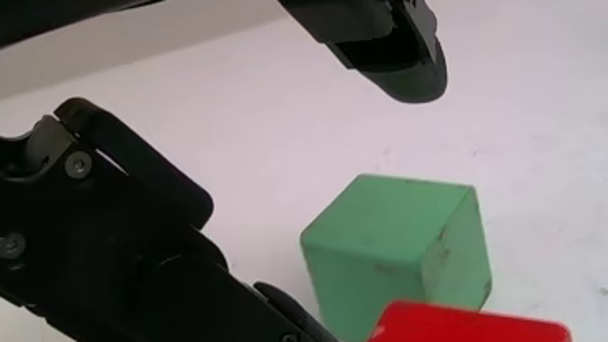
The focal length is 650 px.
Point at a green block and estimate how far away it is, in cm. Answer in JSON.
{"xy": [437, 258], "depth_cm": 20.3}
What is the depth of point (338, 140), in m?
0.364
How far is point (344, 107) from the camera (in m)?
0.392
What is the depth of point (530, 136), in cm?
30.9
